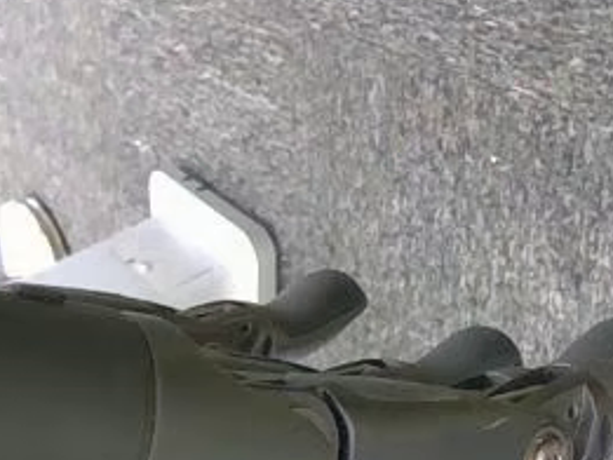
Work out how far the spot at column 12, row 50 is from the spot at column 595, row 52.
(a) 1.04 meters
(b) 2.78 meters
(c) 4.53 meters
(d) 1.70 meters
d
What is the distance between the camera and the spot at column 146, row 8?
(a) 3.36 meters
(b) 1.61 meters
b
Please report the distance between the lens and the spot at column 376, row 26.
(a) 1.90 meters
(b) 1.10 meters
b
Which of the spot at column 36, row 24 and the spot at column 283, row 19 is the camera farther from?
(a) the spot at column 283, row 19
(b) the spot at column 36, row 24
b
